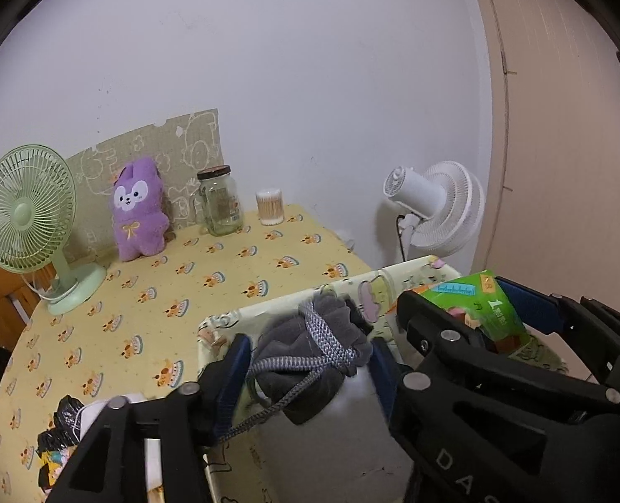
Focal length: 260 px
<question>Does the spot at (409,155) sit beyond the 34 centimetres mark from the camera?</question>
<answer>Yes.</answer>
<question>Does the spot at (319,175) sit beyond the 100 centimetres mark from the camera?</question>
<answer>No.</answer>
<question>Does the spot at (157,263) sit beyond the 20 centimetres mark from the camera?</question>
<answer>Yes.</answer>
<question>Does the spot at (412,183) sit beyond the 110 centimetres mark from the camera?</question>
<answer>No.</answer>
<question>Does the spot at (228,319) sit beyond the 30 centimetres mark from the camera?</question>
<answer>No.</answer>
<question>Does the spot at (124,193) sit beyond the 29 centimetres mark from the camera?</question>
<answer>Yes.</answer>
